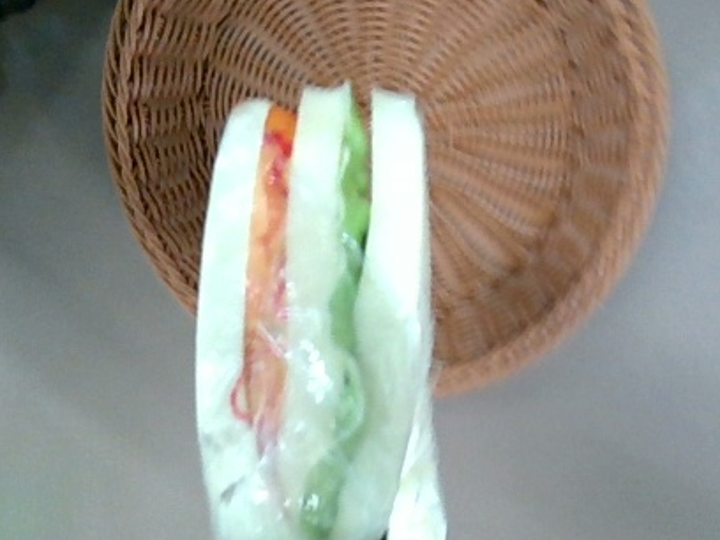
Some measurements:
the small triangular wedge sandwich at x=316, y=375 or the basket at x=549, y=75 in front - the small triangular wedge sandwich
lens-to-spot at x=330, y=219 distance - 13.5cm
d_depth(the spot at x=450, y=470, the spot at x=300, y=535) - 35.1cm
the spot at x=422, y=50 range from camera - 37.4cm
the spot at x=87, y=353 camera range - 49.9cm
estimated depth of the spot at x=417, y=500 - 13.5cm
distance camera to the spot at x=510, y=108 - 37.3cm
